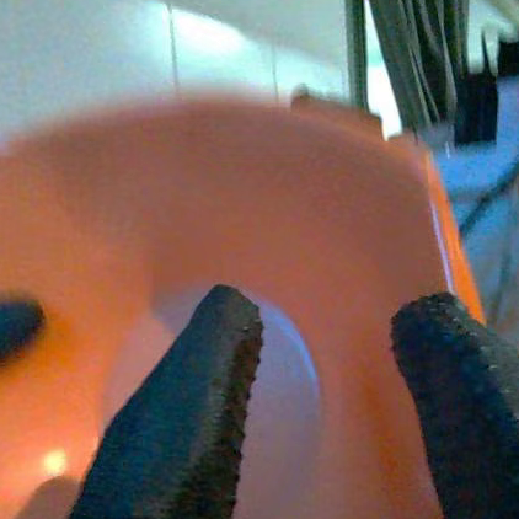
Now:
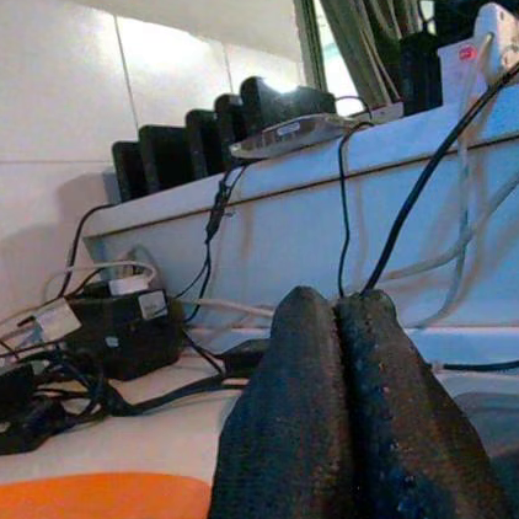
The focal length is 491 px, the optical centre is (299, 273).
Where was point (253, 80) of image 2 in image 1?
[304, 91]
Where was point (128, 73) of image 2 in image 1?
[176, 65]
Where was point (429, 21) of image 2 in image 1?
[492, 54]
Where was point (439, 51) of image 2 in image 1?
[499, 86]
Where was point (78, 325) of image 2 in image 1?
hidden
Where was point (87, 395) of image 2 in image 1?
hidden
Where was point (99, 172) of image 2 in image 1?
hidden
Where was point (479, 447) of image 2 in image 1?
on the gripper
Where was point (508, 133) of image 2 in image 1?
out of view
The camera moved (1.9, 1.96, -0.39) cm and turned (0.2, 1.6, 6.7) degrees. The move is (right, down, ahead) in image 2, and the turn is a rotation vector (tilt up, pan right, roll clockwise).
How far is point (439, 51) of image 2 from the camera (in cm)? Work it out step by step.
In image 1: (499, 86)
Lens distortion: small
With the camera's turn undone = (499, 86) rotated by (-0.2, -1.6, -6.7) degrees = (460, 69)
Disparity in x = 460 − 439 = 21 px
Pixels from centre = 460 − 299 = 161 px
Depth = (focal length × move right − pixels from centre × move ahead) / disparity = (491 × 1.9 − 161 × (-0.39)) / 21 = (932.9 − (-62.79)) / 21 = 995.69 / 21 = 47.4 cm
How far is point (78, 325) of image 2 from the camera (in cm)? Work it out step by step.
In image 1: hidden, so can't triangulate
Depth ≈ 65.5 cm
